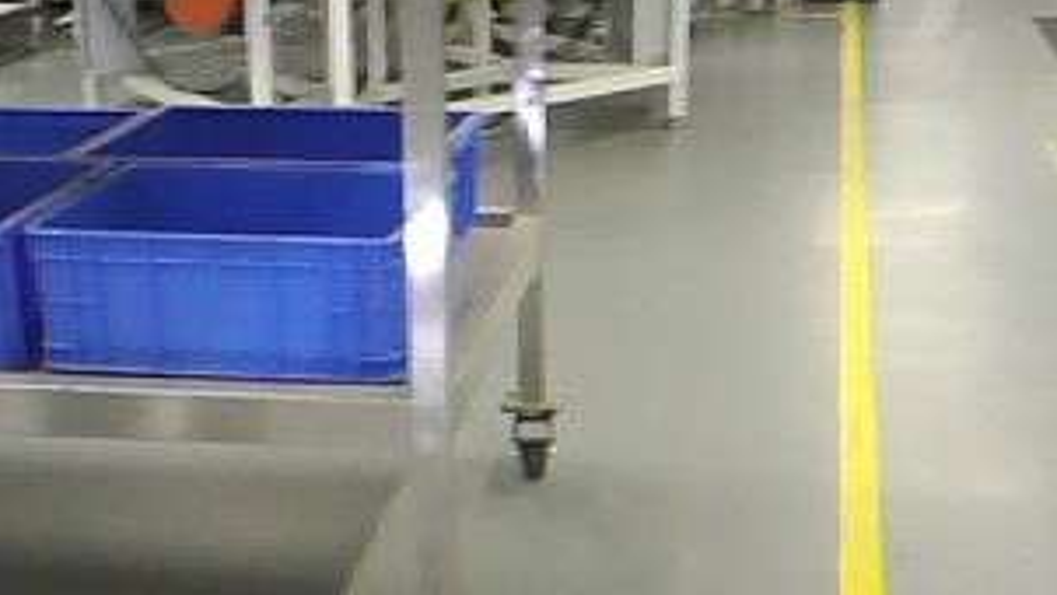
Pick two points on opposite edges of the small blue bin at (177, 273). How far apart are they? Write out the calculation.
Real span ≈ 40.6 cm
Opposite edges: (36, 273), (404, 273)
Span in the image = 404 - 36 = 368 px
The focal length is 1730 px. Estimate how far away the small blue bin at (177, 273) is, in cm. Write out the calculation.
Depth = focal length · real span / span in the image = 1730 · 40.6 / 368 = 190.9 cm
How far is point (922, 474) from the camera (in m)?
2.255
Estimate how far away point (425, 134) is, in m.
1.665
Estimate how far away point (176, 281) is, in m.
1.864
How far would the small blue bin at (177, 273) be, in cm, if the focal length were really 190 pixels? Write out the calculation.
Depth = focal length · real span / span in the image = 190 · 40.6 / 368 = 21.0 cm
